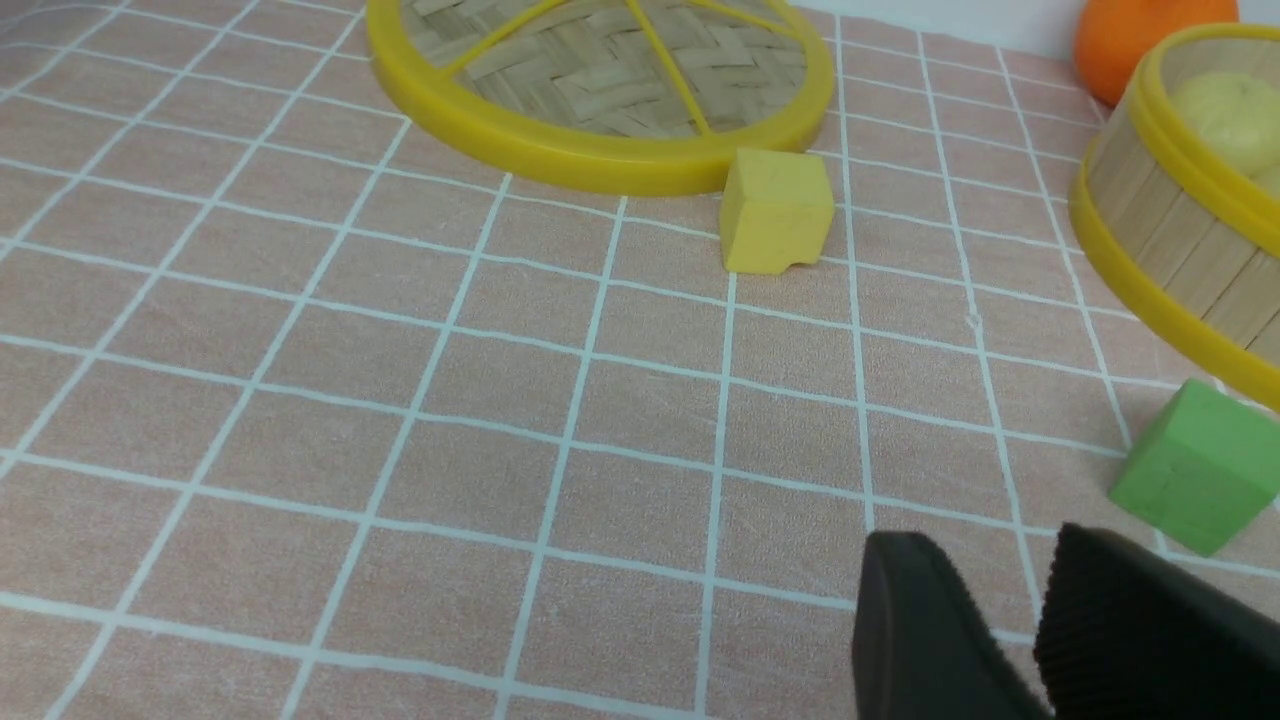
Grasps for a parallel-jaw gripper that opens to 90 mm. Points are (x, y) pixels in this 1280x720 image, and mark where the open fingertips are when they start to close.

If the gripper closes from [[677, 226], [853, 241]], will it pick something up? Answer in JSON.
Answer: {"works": true}

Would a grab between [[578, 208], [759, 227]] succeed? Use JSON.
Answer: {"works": false, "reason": "finger_hits_object"}

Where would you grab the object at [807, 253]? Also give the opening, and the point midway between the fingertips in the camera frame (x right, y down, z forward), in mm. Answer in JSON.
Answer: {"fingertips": [[693, 222], [835, 235]], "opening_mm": 58, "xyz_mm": [47, -56, 356]}

